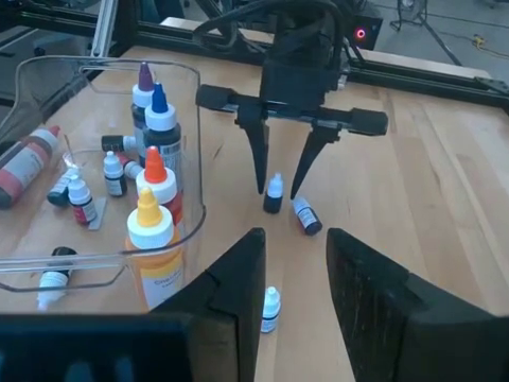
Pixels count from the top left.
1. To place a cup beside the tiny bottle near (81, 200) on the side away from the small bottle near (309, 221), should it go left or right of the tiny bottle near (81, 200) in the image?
left
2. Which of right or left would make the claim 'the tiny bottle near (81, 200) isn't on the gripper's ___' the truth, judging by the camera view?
right
